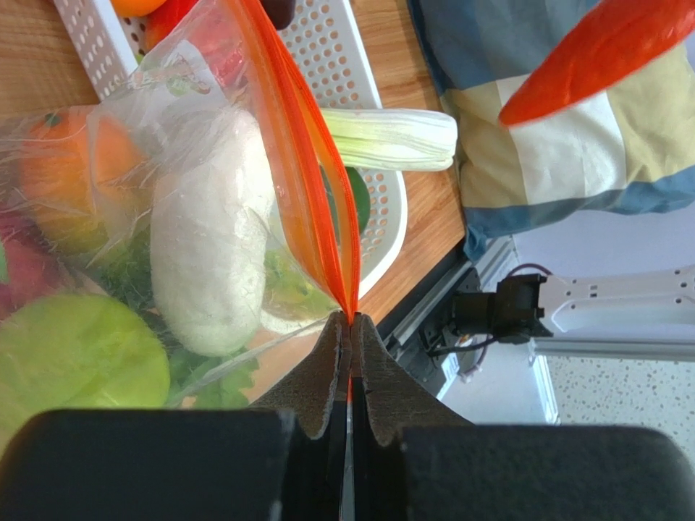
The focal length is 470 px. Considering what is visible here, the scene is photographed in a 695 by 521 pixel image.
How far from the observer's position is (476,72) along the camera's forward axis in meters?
0.661

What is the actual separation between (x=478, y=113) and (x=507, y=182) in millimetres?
111

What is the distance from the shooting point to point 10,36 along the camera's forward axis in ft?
0.966

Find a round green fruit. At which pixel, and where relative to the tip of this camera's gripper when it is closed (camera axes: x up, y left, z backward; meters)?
[63, 353], offset (-0.013, 0.102, -0.018)

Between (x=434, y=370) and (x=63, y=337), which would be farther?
(x=434, y=370)

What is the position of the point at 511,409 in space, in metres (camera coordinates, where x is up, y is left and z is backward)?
(-0.278, -0.306, -0.868)

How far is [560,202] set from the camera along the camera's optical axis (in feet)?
2.310

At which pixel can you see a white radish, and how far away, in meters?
(210, 234), 0.140 meters

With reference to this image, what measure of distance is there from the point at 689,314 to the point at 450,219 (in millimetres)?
347

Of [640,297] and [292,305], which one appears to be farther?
[640,297]

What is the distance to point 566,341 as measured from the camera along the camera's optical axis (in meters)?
0.962

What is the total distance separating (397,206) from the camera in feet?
1.548

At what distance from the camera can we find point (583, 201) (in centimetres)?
69.6

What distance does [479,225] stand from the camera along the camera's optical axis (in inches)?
30.70

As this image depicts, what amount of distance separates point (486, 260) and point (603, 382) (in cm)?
198.7

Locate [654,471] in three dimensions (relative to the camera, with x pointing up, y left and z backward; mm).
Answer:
(-14, -21, -31)

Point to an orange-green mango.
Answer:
[63, 190]

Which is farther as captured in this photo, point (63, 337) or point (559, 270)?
point (559, 270)

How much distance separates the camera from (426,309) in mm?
655

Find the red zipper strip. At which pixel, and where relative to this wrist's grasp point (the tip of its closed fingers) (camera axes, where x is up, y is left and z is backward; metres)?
(302,163), offset (0.046, 0.013, 0.023)

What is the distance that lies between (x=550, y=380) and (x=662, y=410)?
5.496 feet
